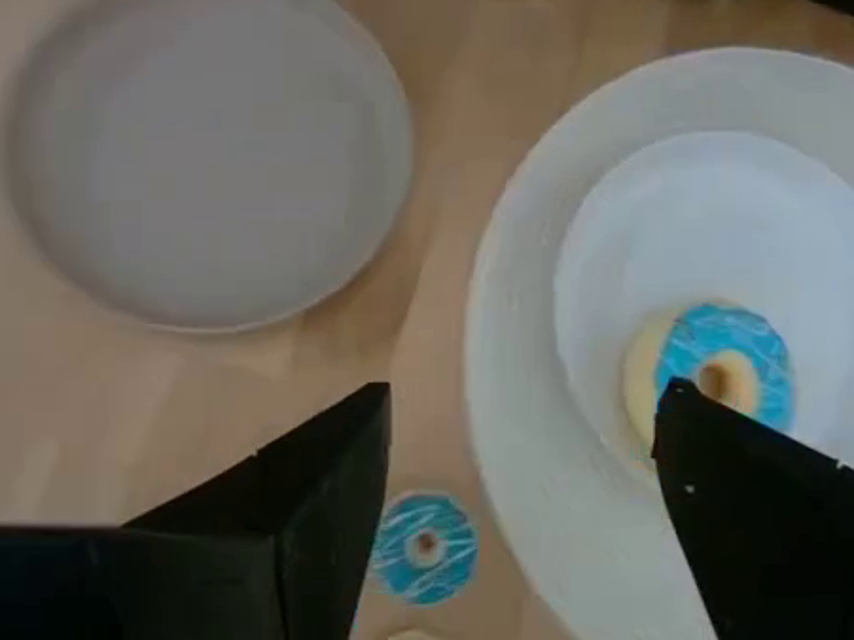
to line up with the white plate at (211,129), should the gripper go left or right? left
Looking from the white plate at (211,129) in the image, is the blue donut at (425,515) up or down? down
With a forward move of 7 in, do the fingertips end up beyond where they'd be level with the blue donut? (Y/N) Y
